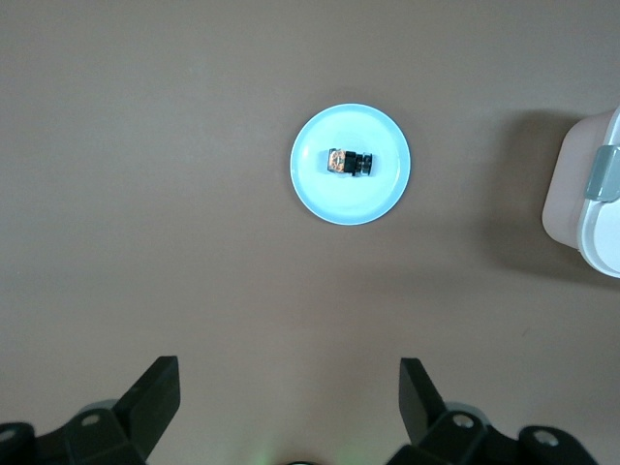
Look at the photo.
What is the distance between the camera and the spot at pixel column 83, row 134 in centimeters? Reply in plain English.
I'd estimate 60.8 cm.

So how far is the spot at pixel column 364, row 20 from the spot at pixel column 83, row 134 in centimeters? Reply in plain English.
I'd say 48.2 cm.

Give me the depth of the spot at pixel column 424, row 160. I need it in centimeters. Reply in plain English.
59.6 cm.

What's the distance to the spot at pixel column 371, row 48 from the camera position in centimeters? Reply in plain English.
It's about 57.1 cm away.

Please determine how far apart the spot at pixel column 417, row 185 and the spot at pixel column 371, row 48 are. I need it in centimeters. Reply in plain English.
Roughly 22.2 cm.

Say whether the spot at pixel column 364, row 20 is located less than 29 cm from the camera that shot this. (yes/no)
no

What's the camera depth reading for the spot at pixel column 417, row 185 in centimeters? Reply in plain English.
60.3 cm.

